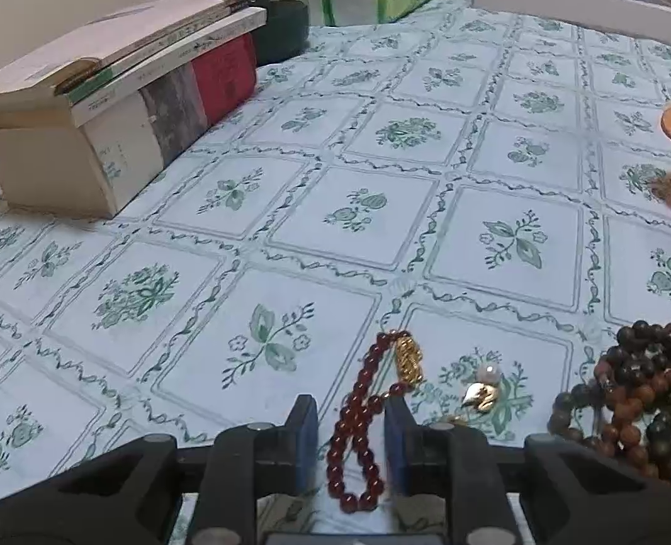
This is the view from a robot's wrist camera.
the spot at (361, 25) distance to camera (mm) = 563
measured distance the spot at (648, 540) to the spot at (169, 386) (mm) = 174
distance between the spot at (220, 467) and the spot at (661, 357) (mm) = 158
